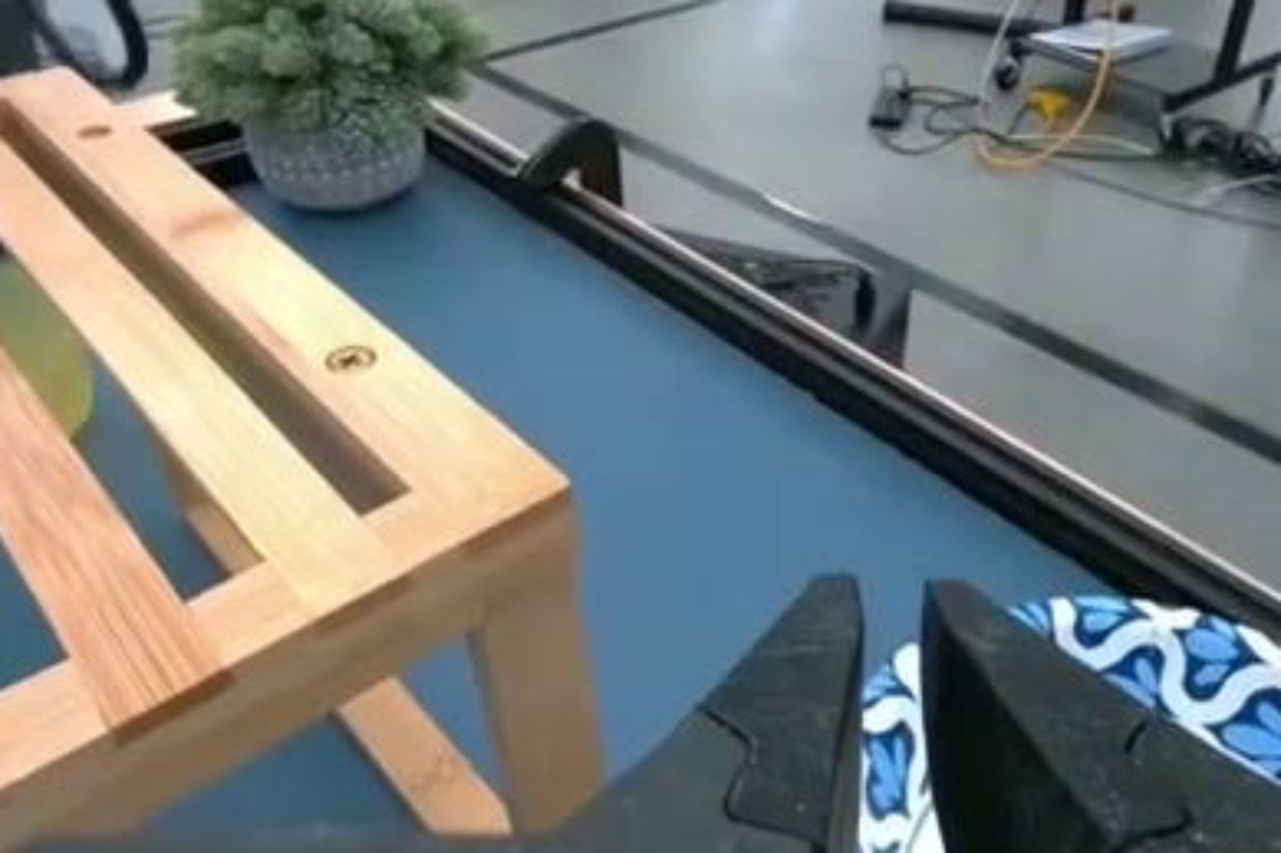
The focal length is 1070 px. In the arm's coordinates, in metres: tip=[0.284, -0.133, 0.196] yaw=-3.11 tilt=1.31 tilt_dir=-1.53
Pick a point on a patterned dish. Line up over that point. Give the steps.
Patterned dish: at (1259, 699)
Where the gripper would land: (884, 842)
Error right in the picture ≈ 0.126 m
Error up in the picture ≈ 0.136 m
Picture right, in the arm's axes = (cos(yaw), sin(yaw)) = (cos(-3.11), sin(-3.11)) = (-1.000, -0.032)
Picture up, in the arm's axes = (-sin(yaw), cos(yaw)) = (0.032, -1.000)
Move = error right * picture right + error up * picture up = 0.126 * (-1.000, -0.032) + 0.136 * (0.032, -1.000) = (-0.122, -0.140) m
Goal = tip + move = (0.284, -0.133) + (-0.122, -0.140) = (0.162, -0.273) m
Distance to move = sqrt((-0.122)^2 + (-0.140)^2) = 0.186 m
Already lined up (within 0.02 m)? 0.186 >= 0.02, so no
